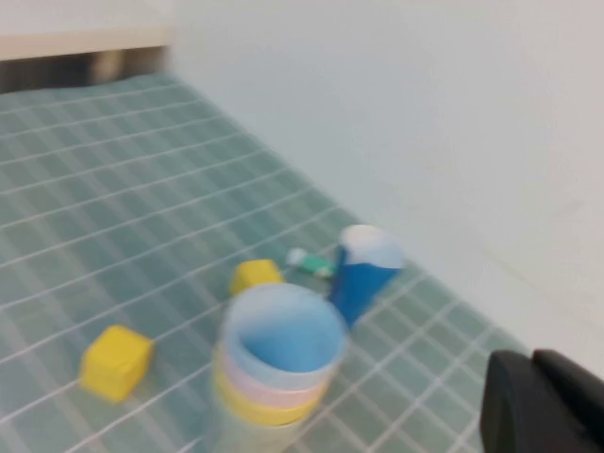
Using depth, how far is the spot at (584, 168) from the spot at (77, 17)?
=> roughly 607 mm
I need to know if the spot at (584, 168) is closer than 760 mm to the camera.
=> yes
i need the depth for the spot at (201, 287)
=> roughly 509 mm
